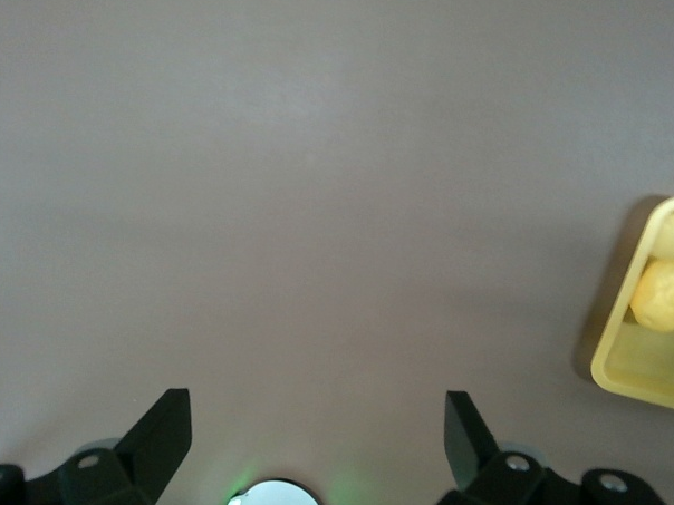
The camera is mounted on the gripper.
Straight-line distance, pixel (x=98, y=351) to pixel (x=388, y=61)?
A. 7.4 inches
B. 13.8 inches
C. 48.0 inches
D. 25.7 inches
D
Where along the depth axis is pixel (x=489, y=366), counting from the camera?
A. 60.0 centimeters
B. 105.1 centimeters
A
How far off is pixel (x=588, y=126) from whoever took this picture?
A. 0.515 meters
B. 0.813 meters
A
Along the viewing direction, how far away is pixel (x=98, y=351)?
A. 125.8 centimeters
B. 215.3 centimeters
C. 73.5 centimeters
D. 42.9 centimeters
C
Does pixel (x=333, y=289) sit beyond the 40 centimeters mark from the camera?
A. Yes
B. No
A
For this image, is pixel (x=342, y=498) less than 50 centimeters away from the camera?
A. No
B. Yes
A
